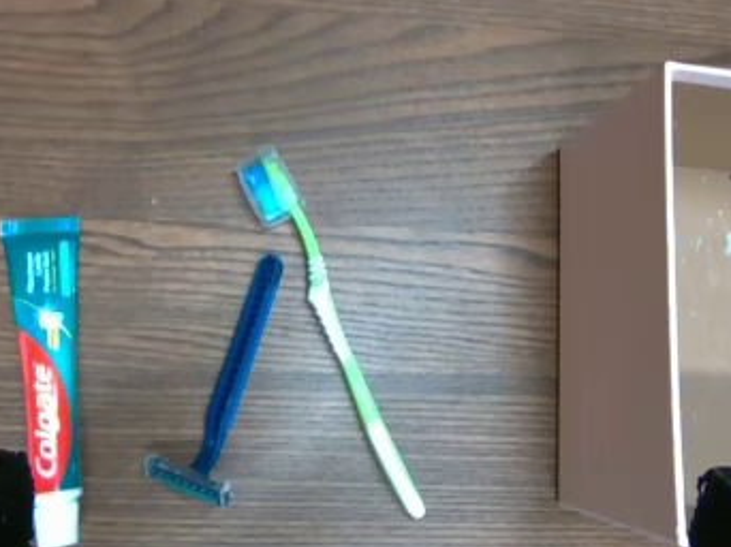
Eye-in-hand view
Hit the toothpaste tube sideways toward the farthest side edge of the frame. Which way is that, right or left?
right

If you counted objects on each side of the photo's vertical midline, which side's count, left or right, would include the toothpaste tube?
left

